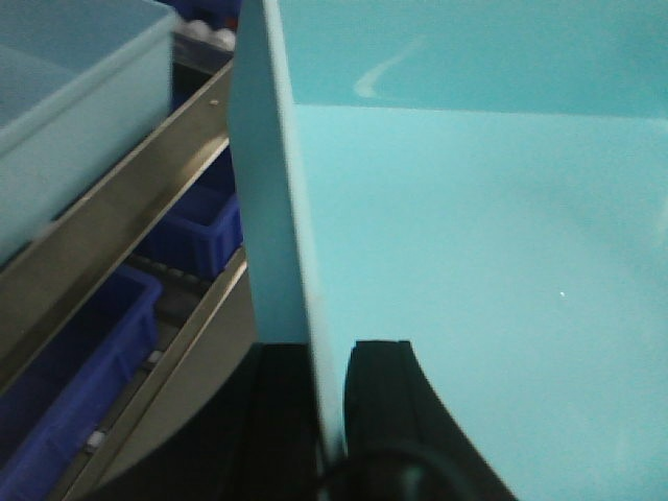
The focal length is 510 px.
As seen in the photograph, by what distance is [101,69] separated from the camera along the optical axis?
1.213 ft

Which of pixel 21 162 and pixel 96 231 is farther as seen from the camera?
pixel 96 231

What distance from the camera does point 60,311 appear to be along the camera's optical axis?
0.388 metres

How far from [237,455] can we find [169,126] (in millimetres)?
420

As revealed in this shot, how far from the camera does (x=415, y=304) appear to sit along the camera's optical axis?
8.64 inches

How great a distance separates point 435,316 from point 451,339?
11mm

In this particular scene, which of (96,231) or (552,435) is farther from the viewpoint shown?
(96,231)

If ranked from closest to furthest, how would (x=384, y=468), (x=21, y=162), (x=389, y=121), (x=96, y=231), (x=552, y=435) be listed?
1. (x=384, y=468)
2. (x=552, y=435)
3. (x=389, y=121)
4. (x=21, y=162)
5. (x=96, y=231)

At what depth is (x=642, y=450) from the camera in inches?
8.34

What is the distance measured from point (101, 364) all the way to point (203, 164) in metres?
0.387

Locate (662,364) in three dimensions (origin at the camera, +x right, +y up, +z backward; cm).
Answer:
(15.3, -6.2, -23.4)

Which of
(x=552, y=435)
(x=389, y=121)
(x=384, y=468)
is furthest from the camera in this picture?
(x=389, y=121)

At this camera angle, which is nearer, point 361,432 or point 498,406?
point 361,432

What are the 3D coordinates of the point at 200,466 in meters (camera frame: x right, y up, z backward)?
(-0.016, -0.032, -0.069)

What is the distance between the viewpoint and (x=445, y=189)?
246mm

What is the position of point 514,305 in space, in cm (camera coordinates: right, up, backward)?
(8.5, -3.4, -23.0)

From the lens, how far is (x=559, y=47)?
0.254 meters

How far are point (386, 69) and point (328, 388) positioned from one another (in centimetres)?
18.7

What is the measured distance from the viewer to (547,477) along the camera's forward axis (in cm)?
19.7

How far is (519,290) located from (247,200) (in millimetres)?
131

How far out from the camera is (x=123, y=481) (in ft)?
0.215

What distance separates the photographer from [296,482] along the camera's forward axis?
2.69 inches

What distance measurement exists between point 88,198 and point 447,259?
0.278m
